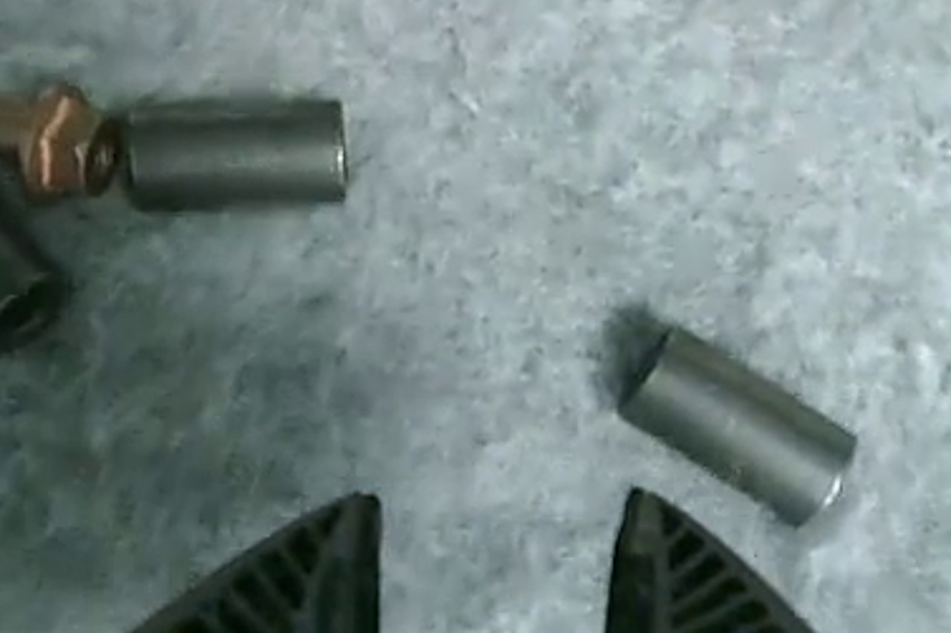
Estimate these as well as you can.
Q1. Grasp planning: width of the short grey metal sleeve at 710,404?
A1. 1.7 centimetres

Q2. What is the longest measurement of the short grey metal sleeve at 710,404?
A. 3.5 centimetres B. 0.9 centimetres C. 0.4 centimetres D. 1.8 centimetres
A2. A. 3.5 centimetres

